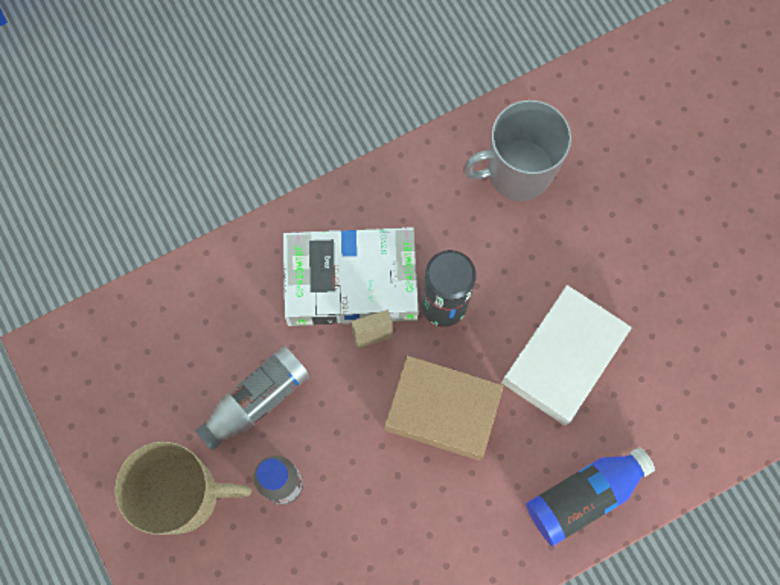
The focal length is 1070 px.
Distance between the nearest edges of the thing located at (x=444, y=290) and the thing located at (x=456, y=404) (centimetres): 5.1 centimetres
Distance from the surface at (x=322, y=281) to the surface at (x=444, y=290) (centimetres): 16.2 centimetres
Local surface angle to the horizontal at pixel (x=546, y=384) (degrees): 0 degrees
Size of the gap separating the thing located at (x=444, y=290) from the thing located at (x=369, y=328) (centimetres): 4.3 centimetres
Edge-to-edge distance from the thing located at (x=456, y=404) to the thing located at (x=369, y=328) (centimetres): 3.3 centimetres
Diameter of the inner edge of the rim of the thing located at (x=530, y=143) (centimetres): 8.4 centimetres
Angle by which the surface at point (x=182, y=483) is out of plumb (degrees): 90 degrees
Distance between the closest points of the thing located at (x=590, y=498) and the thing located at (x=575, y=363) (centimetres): 5.0 centimetres
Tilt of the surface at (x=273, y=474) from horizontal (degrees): 0 degrees
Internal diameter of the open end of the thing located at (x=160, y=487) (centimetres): 9.0 centimetres
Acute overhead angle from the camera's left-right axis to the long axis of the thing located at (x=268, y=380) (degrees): 42 degrees
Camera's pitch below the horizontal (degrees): 75 degrees
